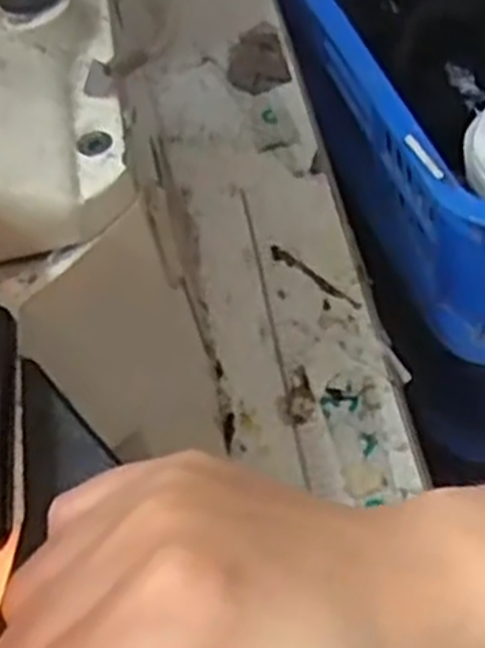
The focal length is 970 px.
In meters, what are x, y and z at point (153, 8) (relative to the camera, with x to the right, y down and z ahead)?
(-0.060, -0.212, 0.643)

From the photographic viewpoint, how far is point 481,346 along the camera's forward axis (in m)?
0.625

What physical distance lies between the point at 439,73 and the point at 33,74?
477mm

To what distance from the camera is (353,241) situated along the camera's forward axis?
1.774 feet

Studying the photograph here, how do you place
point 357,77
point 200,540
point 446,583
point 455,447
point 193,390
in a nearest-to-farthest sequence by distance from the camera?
point 200,540 → point 446,583 → point 193,390 → point 357,77 → point 455,447

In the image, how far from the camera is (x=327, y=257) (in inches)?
21.02

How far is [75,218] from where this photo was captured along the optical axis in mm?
318

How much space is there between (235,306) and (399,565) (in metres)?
0.307

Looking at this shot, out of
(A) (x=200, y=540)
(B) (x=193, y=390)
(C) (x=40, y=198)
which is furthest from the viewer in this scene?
(B) (x=193, y=390)

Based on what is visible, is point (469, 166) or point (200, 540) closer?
point (200, 540)

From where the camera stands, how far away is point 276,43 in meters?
0.627

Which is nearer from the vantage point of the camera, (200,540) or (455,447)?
(200,540)

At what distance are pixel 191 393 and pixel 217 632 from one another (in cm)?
30.3

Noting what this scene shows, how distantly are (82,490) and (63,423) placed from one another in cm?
4.4

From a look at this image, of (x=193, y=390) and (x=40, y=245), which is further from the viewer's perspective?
(x=193, y=390)

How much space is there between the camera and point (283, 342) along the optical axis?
512 mm

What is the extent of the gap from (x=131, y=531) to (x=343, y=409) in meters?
0.279

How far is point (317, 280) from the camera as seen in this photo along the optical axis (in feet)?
1.733

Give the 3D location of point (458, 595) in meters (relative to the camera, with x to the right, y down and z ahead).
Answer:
(0.051, 0.064, 0.234)

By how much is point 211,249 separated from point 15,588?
33.4 cm

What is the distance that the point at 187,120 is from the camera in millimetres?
614

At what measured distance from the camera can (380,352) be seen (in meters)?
0.500

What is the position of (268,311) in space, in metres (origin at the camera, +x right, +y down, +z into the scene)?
(0.014, -0.007, 0.526)
